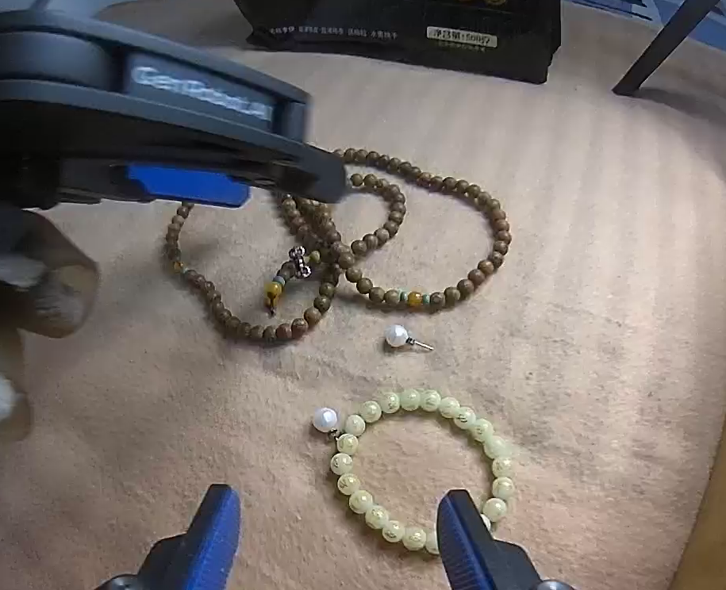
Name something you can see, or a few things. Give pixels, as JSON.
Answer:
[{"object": "pale yellow bead bracelet", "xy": [424, 473]}, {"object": "necklace", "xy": [455, 191]}]

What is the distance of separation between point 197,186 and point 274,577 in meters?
0.152

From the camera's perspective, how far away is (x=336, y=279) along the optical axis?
207 millimetres

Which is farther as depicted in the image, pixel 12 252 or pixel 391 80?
pixel 391 80

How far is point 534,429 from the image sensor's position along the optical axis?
162 mm

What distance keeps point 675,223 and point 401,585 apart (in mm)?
209

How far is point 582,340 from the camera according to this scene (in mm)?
179

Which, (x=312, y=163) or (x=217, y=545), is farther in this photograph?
(x=312, y=163)

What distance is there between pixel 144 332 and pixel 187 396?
1.73 inches

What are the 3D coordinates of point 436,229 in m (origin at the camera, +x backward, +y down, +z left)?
(-0.219, -0.030, -0.033)

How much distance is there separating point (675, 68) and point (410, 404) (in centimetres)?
33.7

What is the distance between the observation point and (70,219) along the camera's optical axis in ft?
0.884

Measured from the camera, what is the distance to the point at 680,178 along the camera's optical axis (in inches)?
8.91

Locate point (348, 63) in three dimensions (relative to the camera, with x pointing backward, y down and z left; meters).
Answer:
(-0.317, -0.164, 0.008)

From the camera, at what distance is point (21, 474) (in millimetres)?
176

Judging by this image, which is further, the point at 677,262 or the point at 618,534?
the point at 677,262

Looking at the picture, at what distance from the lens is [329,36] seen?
0.327 m

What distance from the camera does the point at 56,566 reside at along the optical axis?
15.0 centimetres
